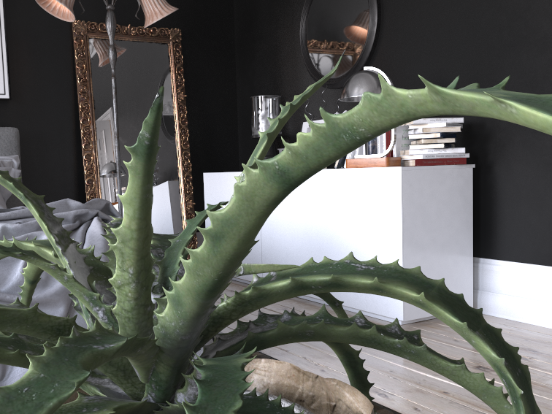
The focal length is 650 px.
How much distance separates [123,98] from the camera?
5.59 m

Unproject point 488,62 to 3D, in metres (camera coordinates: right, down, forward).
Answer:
(1.21, -0.83, 3.80)

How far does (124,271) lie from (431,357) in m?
0.16

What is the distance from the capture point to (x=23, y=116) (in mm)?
5216

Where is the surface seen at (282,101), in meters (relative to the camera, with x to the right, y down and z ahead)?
(0.05, -0.91, 5.62)

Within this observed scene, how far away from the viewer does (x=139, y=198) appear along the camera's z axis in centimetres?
28

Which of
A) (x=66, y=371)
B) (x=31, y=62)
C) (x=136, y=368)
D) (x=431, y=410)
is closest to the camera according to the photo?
(x=66, y=371)

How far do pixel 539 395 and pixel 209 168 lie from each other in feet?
13.6

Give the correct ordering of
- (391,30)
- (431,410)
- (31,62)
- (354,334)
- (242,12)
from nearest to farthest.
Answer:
1. (354,334)
2. (431,410)
3. (391,30)
4. (31,62)
5. (242,12)

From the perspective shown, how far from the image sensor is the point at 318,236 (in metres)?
4.16

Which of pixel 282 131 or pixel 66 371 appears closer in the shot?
pixel 66 371

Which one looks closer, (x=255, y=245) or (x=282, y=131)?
(x=255, y=245)

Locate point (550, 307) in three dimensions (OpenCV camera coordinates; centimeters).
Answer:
(146, 54, 350)

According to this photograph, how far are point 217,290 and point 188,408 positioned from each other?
60mm

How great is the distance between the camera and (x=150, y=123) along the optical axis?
0.83 ft

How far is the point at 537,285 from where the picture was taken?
3.57m

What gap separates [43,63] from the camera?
5291 millimetres

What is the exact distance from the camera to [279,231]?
4556 millimetres

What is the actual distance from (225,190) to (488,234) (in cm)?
215

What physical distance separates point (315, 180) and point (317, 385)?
375 cm

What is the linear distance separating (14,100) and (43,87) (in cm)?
26

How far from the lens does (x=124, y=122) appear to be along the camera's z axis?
5.58m

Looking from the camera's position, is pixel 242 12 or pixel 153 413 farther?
pixel 242 12
